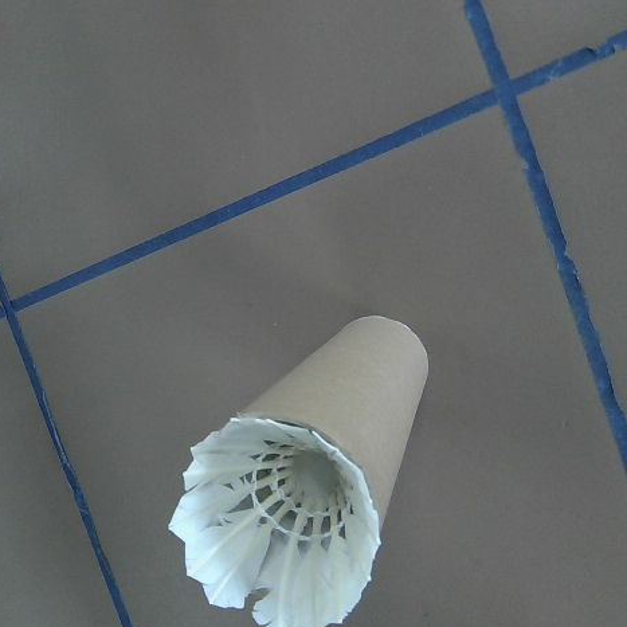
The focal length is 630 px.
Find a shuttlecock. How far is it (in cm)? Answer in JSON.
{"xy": [277, 517], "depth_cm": 24.7}
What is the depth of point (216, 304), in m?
0.46
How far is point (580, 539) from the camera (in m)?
0.40
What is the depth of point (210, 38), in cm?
42.9
